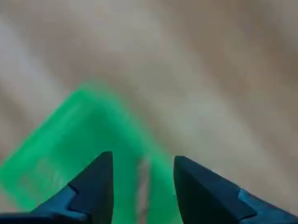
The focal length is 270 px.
Gripper vs the crayon @ (142, 188) in the camera picture: move up or move down to point straight at it?
down

How much more must the gripper move forward for its fingers to be level with the crayon @ (142, 188) in mm?
105

